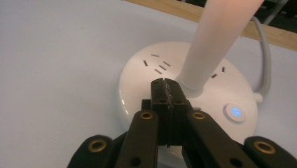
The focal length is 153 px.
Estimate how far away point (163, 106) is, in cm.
7.5
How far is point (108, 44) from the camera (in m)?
0.190
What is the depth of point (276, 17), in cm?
148.3
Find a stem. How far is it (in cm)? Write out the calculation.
Pixel: (216, 42)
Opposite edges: (197, 29), (227, 50)
Apparent span = sqrt((227 - 197)^2 + (50 - 29)^2) = 37 px
Actual span ≈ 2.1 cm
Distance = focal length * actual span / apparent span = 153 * 2.1 / 37 = 8.7 cm
